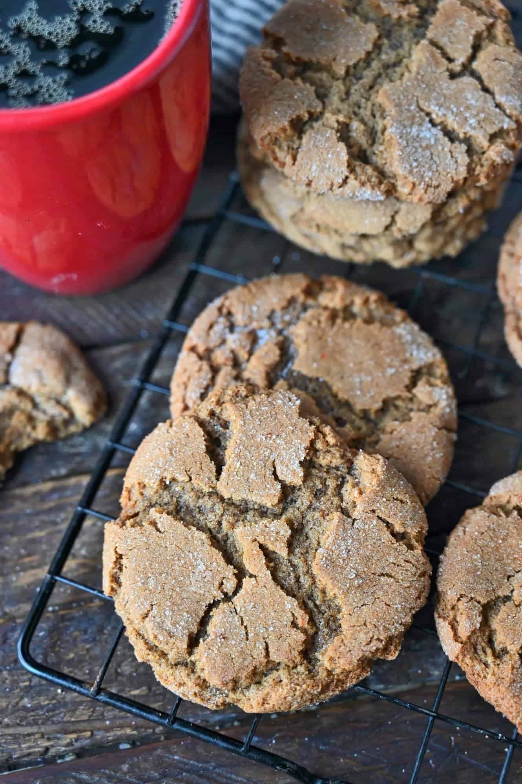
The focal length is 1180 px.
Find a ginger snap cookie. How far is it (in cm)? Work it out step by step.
Location: (261, 555)
Edges: (132, 463), (398, 651)
Size in pixels = sqrt((398 - 132)^2 + (651 - 463)^2) = 326 px
True size: about 7.7 cm
Distance = focal length * true size / size in pixels = 1180 * 7.7 / 326 = 27.9 cm
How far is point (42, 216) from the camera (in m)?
0.277
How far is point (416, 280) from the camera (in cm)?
35.0
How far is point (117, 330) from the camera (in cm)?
34.9
